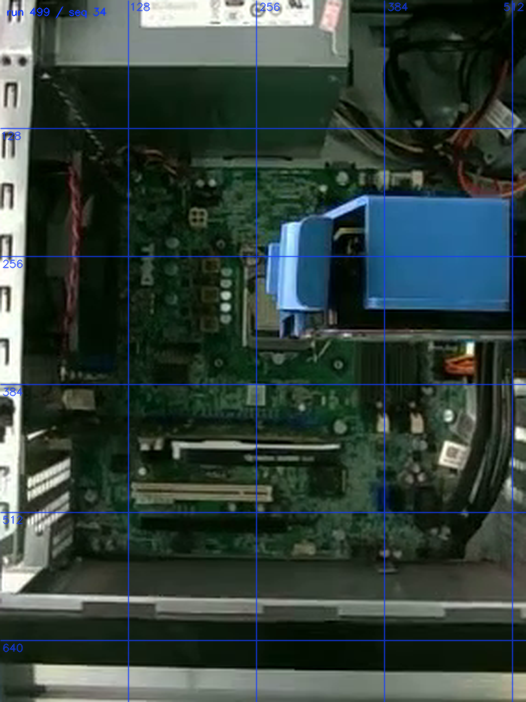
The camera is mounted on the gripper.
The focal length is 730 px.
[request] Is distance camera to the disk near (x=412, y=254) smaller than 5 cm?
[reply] No.
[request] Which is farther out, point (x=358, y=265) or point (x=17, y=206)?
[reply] point (x=17, y=206)
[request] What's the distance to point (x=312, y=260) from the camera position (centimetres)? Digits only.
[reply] 12.8
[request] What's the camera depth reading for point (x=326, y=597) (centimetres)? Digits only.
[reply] 37.8
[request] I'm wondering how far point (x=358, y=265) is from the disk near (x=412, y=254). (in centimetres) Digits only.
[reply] 1.1
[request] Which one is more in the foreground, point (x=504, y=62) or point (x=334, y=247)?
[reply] point (x=334, y=247)
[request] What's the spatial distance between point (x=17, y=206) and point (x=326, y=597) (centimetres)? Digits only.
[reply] 24.2
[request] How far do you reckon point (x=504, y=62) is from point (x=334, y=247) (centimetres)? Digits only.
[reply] 35.8
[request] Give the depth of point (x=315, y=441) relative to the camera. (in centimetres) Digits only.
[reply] 38.9
